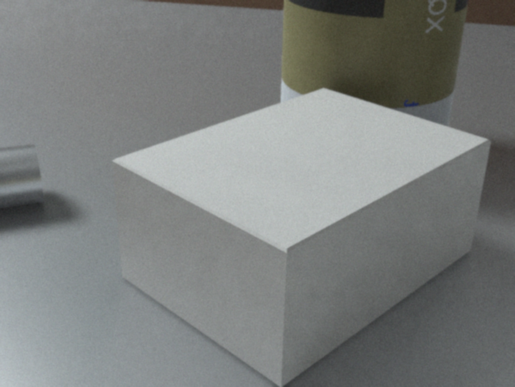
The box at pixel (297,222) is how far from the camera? About 201 mm
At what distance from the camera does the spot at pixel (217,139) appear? About 256 mm
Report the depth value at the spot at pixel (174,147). About 248 mm
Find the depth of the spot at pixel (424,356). About 225 mm
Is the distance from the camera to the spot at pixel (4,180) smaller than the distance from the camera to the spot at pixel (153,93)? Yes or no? Yes
